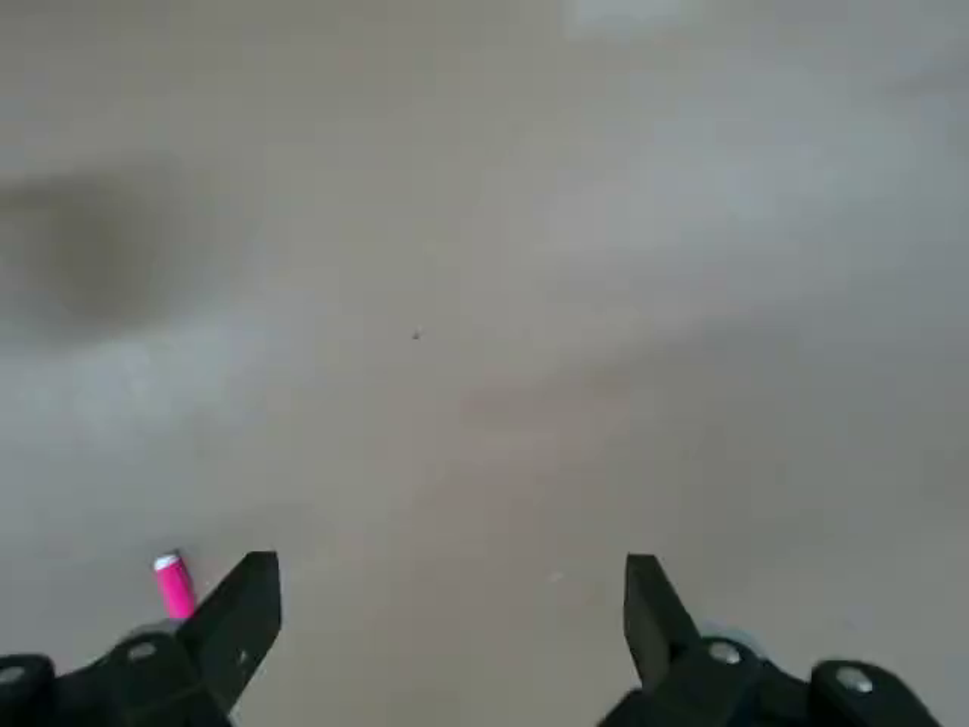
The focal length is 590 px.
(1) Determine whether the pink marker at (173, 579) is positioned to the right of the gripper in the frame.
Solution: No.
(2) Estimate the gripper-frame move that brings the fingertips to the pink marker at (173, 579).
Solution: 22.8 cm left, 13.6 cm down, 25.5 cm forward.
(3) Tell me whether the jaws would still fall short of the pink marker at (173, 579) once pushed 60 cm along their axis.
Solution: No.
